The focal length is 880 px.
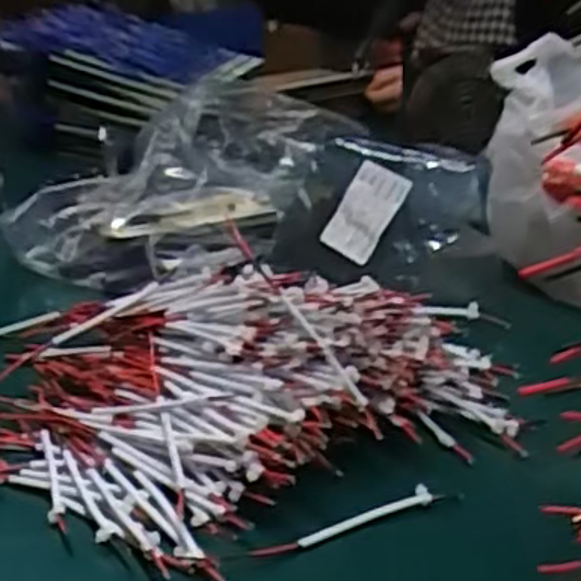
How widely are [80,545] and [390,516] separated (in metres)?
0.151

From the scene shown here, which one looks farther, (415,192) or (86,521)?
(415,192)

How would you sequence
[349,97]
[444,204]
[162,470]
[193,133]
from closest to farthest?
[162,470] < [444,204] < [193,133] < [349,97]

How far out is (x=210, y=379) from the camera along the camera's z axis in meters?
0.479

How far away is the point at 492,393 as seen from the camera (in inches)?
21.85

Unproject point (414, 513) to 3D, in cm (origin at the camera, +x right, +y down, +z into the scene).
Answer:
(6.1, 11.1, 44.0)

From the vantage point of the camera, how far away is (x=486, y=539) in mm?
431

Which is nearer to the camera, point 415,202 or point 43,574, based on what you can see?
point 43,574

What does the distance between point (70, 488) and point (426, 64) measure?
635mm

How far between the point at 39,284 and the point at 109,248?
0.064 m

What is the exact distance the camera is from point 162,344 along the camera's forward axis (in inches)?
20.71

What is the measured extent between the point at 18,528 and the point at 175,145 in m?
0.466

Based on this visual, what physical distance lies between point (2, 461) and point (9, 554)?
0.228 ft

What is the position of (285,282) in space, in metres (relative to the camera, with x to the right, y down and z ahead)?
(-0.003, -0.004, 0.509)

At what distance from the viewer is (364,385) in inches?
18.66

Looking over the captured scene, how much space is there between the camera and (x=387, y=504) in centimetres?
44.2

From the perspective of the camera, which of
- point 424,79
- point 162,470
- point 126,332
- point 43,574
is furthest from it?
point 424,79

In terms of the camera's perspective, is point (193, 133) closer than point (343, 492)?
No

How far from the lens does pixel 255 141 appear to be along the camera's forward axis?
2.817 feet

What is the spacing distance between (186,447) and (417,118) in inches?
27.41

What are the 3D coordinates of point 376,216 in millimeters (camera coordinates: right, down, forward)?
(63, -55, 660)

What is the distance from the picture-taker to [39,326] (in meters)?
0.596

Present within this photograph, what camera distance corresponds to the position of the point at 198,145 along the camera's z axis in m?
0.838
